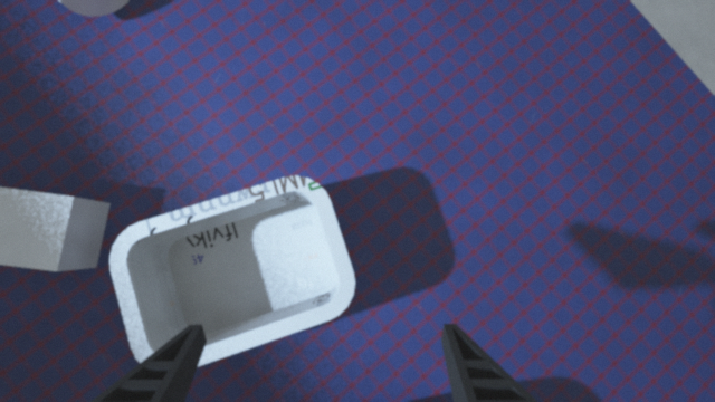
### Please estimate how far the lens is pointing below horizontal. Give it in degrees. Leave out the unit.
83

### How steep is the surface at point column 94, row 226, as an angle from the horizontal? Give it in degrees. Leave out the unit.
90

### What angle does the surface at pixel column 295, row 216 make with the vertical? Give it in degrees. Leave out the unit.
90

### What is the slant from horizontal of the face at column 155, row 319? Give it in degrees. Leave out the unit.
90

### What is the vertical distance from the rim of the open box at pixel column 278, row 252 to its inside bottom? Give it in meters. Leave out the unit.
0.050

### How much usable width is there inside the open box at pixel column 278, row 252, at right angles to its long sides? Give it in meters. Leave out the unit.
0.065

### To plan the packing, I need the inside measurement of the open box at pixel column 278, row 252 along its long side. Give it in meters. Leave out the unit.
0.104

